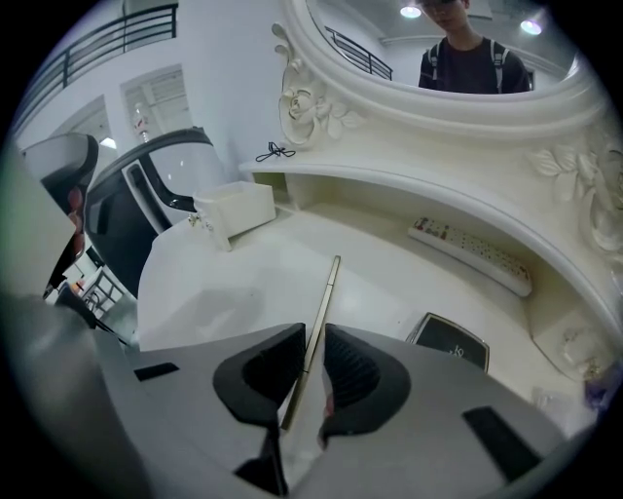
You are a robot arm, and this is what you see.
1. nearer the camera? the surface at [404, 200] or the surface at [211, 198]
The surface at [404, 200].
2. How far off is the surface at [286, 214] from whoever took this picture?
267 millimeters.
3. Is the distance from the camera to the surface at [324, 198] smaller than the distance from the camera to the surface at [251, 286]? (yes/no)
No.
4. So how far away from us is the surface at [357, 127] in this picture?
193 millimeters.
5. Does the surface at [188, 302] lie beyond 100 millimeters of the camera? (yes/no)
Yes.
